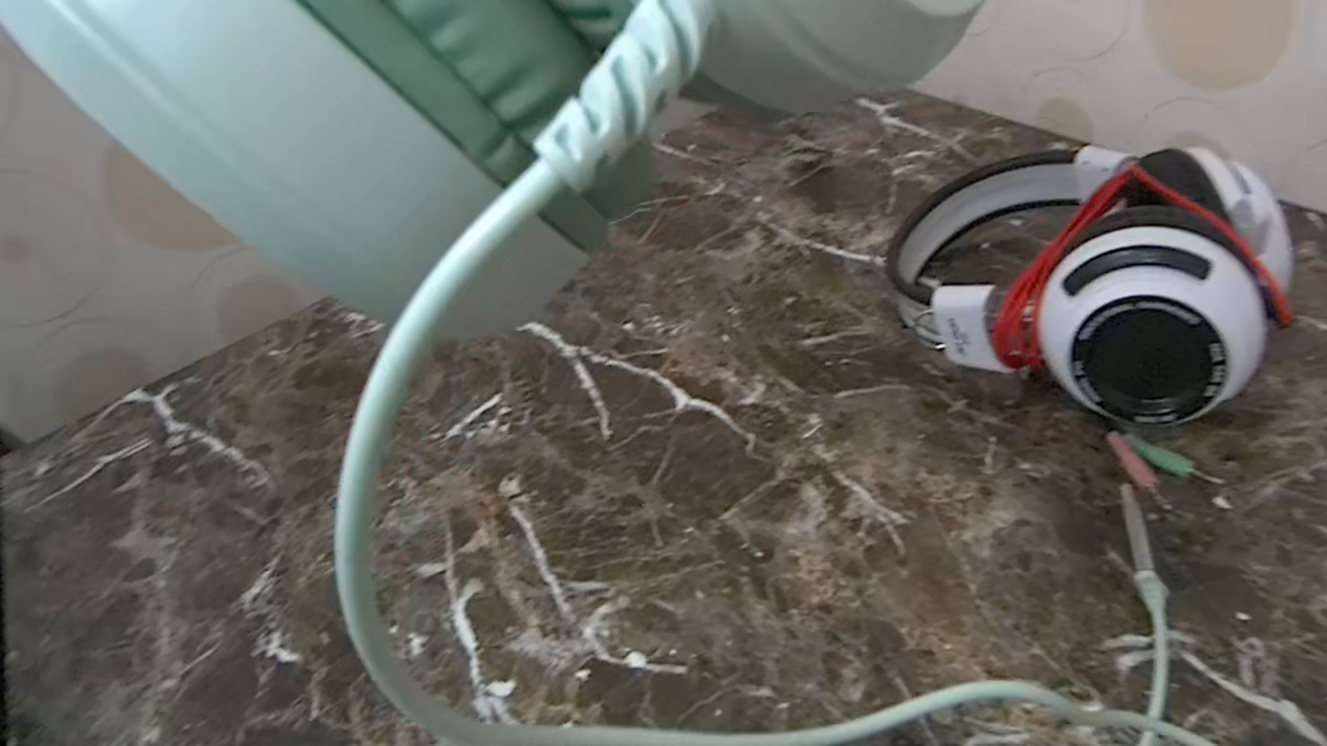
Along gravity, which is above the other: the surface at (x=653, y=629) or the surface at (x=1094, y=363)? the surface at (x=1094, y=363)
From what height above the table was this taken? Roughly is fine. 13 inches
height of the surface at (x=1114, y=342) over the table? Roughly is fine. 2 inches
